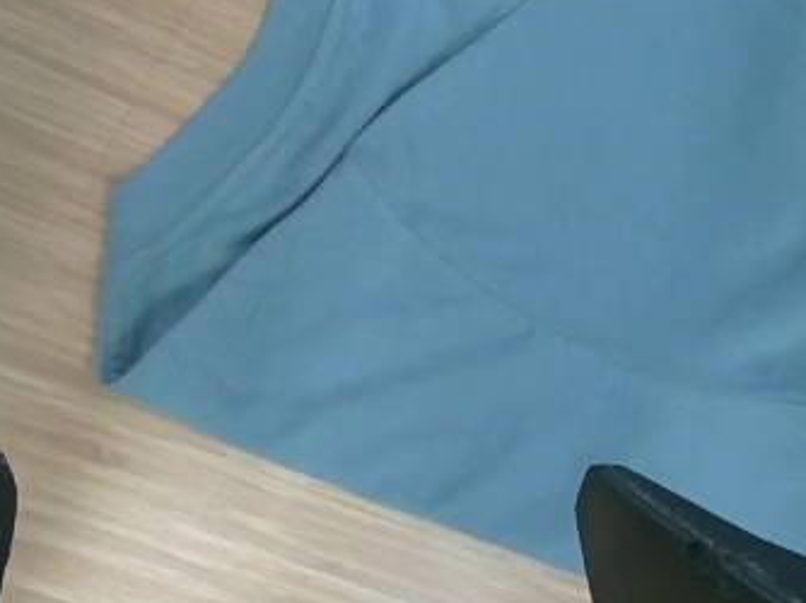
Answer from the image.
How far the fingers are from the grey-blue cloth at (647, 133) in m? 0.273
